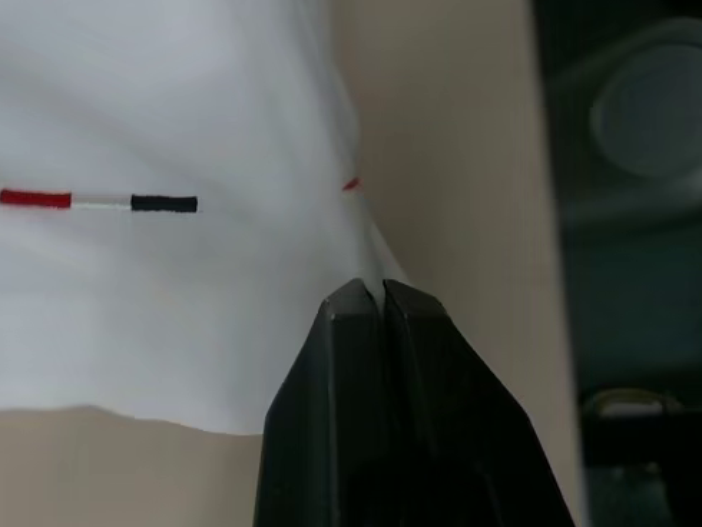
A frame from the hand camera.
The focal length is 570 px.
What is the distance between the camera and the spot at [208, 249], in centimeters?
~11.0 cm
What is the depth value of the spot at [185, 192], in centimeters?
~11.0 cm
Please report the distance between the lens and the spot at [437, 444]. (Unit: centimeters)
~6.0 cm
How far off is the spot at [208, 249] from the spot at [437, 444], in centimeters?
~6.6 cm
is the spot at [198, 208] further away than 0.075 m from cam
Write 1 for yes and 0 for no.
1
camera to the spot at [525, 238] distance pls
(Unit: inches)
~5.0 in
